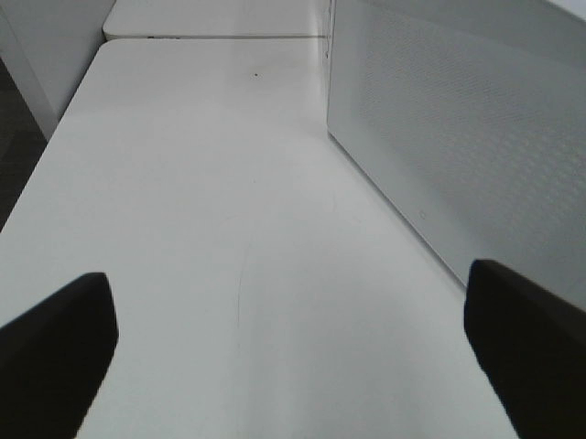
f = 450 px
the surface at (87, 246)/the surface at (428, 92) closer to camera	surface at (428, 92)
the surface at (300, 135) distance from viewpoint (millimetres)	559
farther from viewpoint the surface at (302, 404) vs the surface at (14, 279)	surface at (14, 279)
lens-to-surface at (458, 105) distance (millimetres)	341
